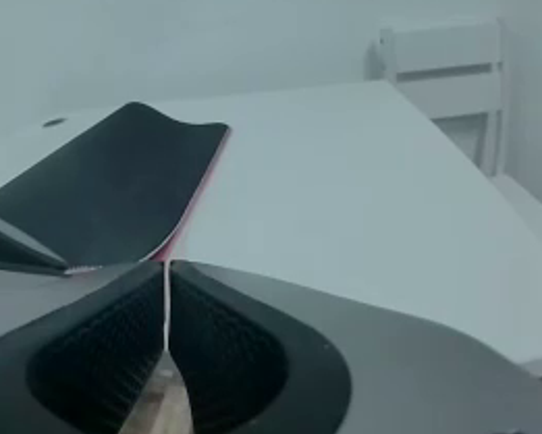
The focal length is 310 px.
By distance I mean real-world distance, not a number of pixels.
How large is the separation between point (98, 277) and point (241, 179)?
0.274 meters

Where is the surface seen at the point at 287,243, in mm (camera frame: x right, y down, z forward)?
(13, 22, 268)

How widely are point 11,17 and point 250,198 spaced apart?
3.521 feet

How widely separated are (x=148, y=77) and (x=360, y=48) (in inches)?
23.67

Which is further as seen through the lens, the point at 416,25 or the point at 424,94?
the point at 424,94

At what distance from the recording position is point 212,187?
1.147ft

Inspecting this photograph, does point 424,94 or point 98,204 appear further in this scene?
point 424,94

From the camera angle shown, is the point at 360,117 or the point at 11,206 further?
the point at 360,117

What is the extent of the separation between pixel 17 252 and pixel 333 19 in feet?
2.720

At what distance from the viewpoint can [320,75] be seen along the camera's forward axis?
0.799m

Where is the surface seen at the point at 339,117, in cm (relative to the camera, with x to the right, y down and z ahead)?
(11.2, -14.8, 48.9)

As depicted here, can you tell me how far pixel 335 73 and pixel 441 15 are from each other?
0.324 metres

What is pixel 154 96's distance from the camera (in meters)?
0.831

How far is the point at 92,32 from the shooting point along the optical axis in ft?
2.333

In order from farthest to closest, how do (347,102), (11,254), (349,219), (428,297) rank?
(347,102) > (349,219) > (428,297) > (11,254)

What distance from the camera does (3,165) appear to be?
1.457 feet

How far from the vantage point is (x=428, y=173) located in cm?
32.8

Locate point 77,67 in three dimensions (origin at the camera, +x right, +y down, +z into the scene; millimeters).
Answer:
(-592, -440, 774)

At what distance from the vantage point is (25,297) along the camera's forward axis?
0.074 m

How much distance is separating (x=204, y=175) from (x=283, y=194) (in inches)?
3.95

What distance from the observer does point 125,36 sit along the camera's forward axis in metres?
0.724

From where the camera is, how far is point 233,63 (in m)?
0.778

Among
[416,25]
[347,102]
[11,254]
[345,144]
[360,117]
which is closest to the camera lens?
[11,254]
